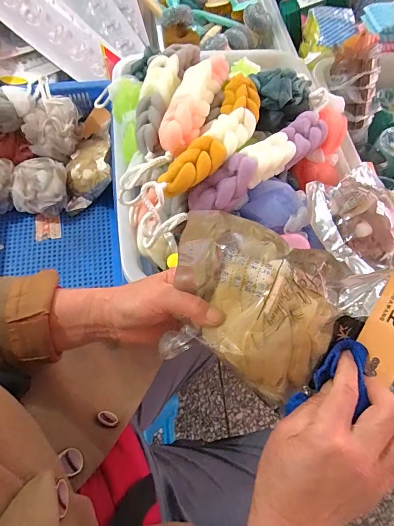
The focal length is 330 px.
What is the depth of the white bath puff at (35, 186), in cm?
66.4
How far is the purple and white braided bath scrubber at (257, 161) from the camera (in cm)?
48.9
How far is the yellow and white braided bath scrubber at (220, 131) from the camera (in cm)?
47.9
